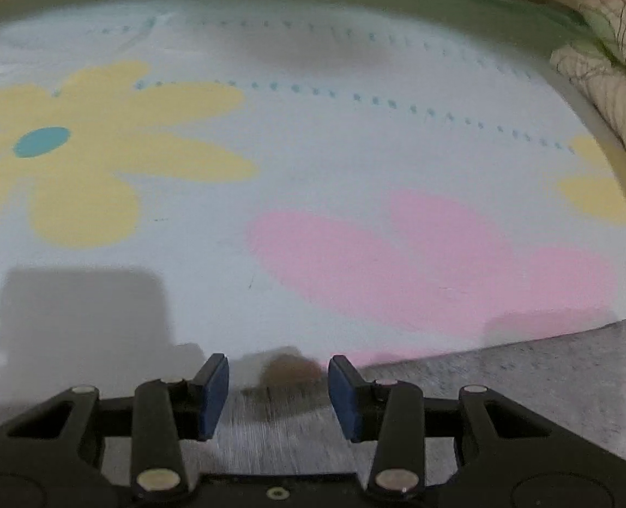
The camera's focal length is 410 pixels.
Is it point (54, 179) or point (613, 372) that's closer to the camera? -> Of point (54, 179) and point (613, 372), the lower depth value goes to point (613, 372).
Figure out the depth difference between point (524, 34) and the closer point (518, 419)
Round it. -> The distance from the camera to point (524, 34) exceeds that to point (518, 419) by 45cm.
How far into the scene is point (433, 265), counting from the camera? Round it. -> The distance from the camera to point (433, 265) is 23cm.
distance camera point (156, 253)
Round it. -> Point (156, 253) appears at a camera distance of 22cm.
